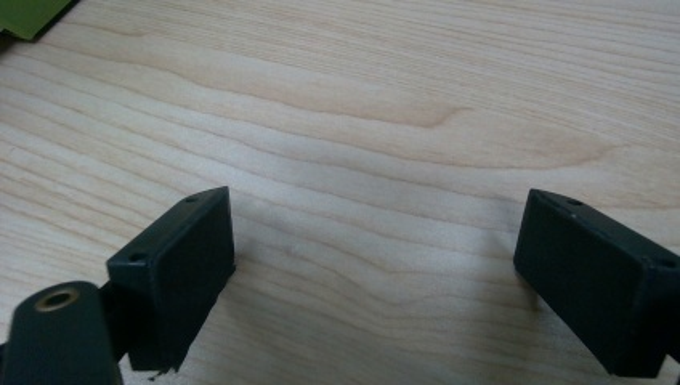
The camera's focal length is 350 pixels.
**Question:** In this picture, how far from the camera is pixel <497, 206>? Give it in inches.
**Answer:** about 4.3 in

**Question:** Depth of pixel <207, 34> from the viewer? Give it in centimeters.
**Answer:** about 14.6 cm

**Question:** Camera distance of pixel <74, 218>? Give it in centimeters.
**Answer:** about 10.7 cm

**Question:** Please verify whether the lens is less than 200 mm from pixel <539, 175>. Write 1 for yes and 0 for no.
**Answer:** 1

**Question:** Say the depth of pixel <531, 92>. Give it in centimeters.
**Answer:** about 13.0 cm

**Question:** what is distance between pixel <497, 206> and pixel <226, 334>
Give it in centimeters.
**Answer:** about 8.7 cm

